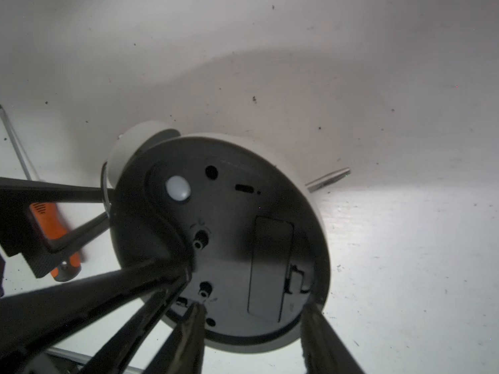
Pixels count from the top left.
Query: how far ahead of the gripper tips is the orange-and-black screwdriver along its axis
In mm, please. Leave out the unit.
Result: 107
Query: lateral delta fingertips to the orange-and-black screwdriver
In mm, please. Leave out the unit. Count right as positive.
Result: -186
